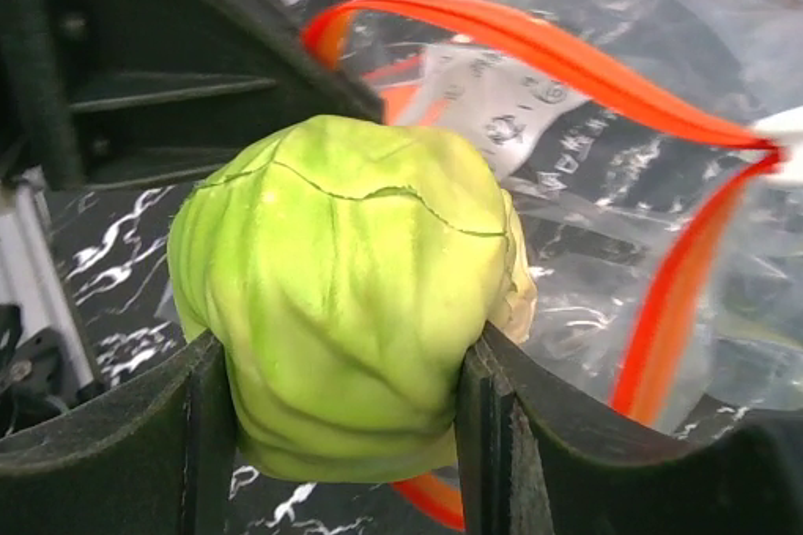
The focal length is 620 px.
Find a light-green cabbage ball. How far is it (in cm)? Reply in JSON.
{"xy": [350, 252], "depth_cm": 11.1}
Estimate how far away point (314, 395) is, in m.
0.115
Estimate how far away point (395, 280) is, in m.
0.112
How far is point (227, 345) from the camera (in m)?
0.121
